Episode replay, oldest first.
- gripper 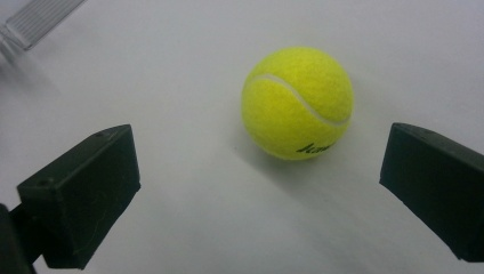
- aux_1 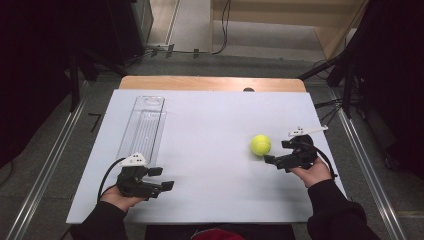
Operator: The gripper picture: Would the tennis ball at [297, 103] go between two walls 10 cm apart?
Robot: Yes
